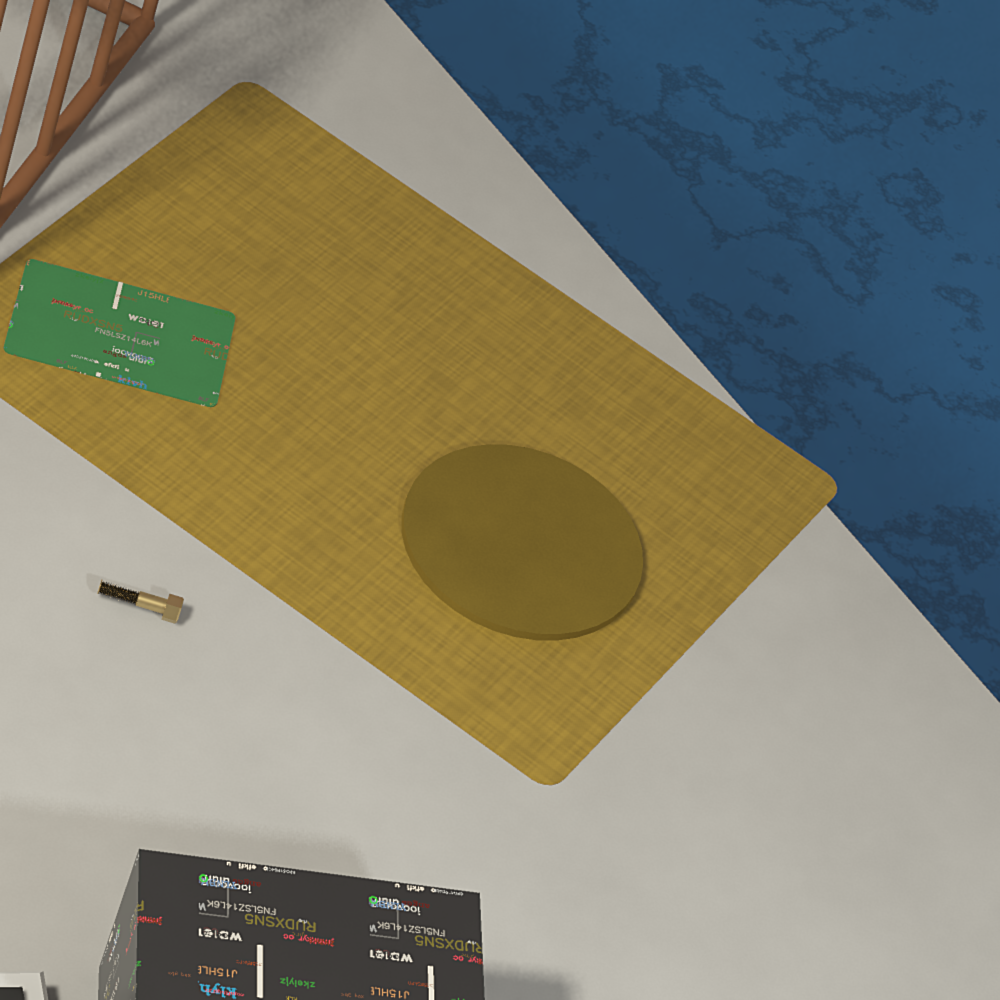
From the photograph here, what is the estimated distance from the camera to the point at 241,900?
54.40 inches

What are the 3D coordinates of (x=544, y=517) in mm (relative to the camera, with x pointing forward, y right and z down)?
(1629, 17, 7)

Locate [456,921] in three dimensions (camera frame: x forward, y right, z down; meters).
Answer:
(1.400, -0.015, 0.142)

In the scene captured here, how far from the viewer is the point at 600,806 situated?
1.544 m

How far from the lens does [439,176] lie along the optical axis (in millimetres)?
1750

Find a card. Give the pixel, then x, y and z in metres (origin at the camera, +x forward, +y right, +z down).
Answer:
(120, 333), at (1.638, -0.150, -0.066)

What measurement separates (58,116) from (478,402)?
0.204 meters

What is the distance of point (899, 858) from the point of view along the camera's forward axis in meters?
1.567

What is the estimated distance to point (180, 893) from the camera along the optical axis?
1377 mm

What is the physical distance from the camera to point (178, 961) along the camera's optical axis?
135.9cm

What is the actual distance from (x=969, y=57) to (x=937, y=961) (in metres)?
1.702

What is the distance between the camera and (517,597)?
5.239 feet

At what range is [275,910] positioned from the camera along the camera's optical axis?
1.383 meters

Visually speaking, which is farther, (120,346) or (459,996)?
(120,346)

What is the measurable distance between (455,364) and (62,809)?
0.294 m

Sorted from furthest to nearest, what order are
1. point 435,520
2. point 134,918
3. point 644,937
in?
point 435,520, point 644,937, point 134,918

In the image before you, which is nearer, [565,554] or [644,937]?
[644,937]

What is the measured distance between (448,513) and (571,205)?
1324 mm
